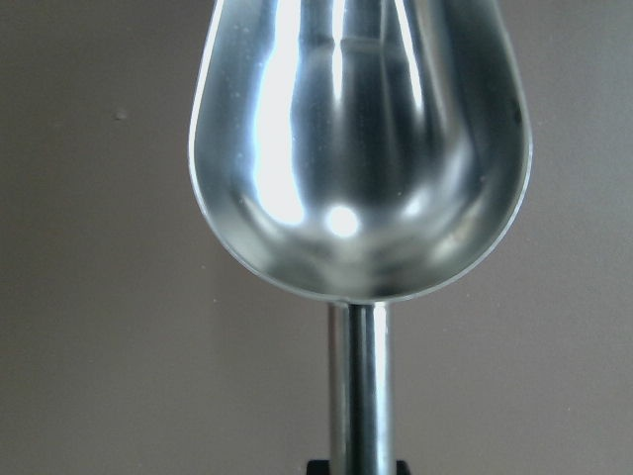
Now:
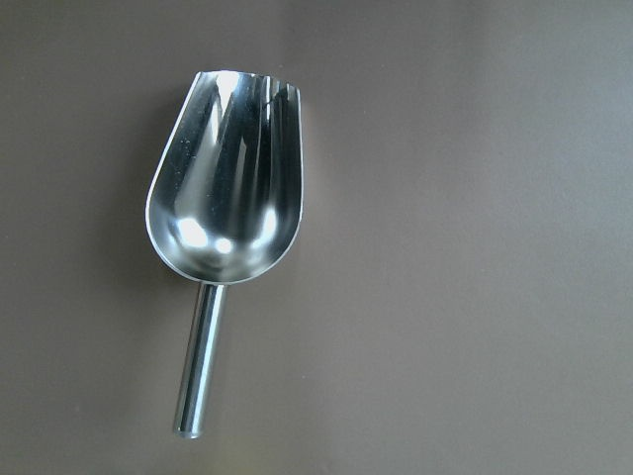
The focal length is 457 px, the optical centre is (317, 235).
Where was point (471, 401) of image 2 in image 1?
out of view
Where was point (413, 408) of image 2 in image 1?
out of view
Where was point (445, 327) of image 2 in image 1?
out of view
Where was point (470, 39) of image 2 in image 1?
out of view
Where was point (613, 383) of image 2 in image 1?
out of view
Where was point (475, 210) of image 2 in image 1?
out of view
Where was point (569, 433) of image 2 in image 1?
out of view
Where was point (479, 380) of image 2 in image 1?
out of view
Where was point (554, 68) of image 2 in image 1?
out of view
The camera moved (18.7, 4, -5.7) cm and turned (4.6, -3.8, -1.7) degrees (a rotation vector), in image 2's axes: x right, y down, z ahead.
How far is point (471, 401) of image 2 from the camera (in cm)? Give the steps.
In image 1: out of view, so can't triangulate
Depth ≈ 32.3 cm
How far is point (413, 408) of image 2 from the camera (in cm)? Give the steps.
In image 1: out of view, so can't triangulate
Depth ≈ 32.5 cm
